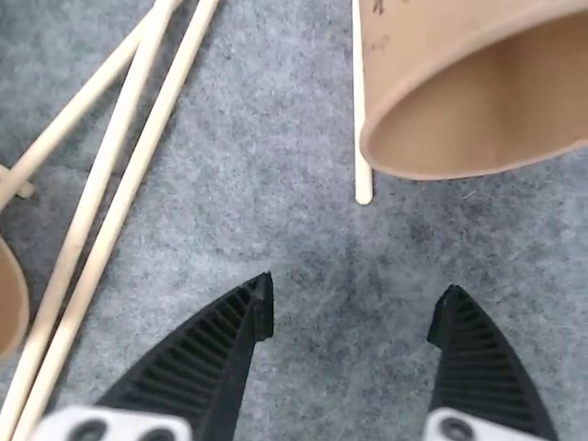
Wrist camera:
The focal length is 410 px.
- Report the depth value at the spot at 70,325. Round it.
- 13 cm
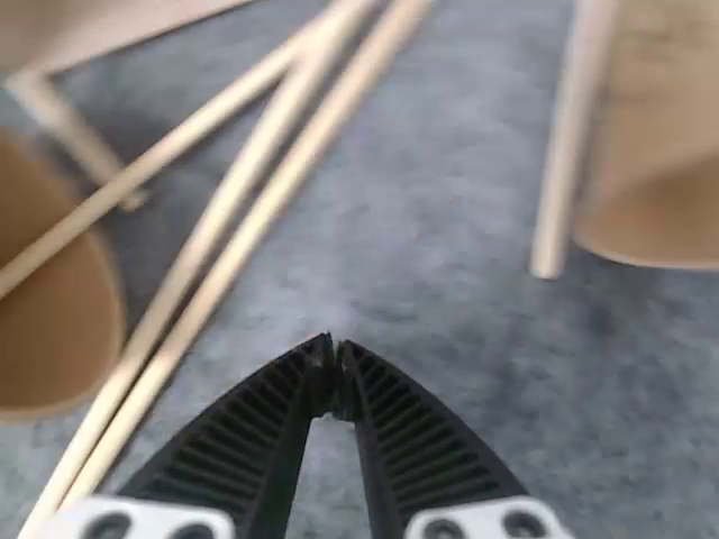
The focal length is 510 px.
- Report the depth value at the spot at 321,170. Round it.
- 14 cm
